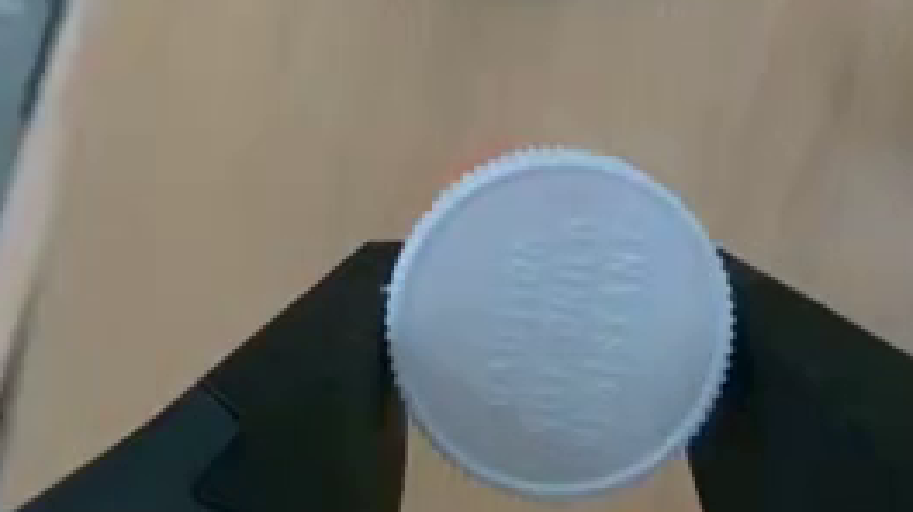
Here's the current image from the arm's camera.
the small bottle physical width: 0.03 m
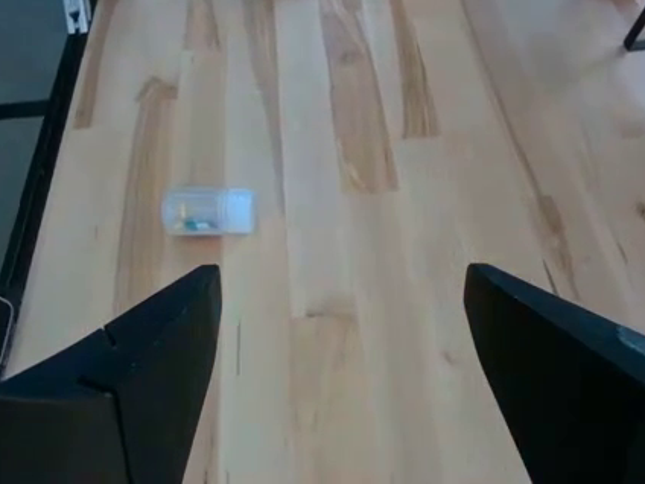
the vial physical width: 0.03 m
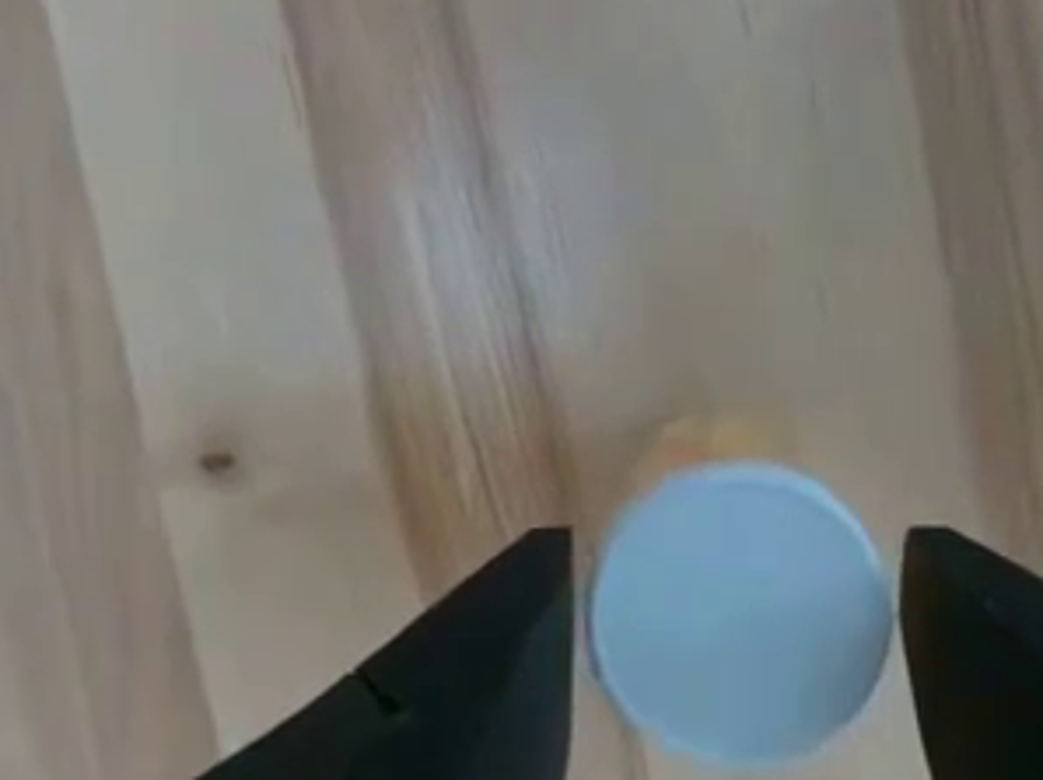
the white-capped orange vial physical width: 0.03 m
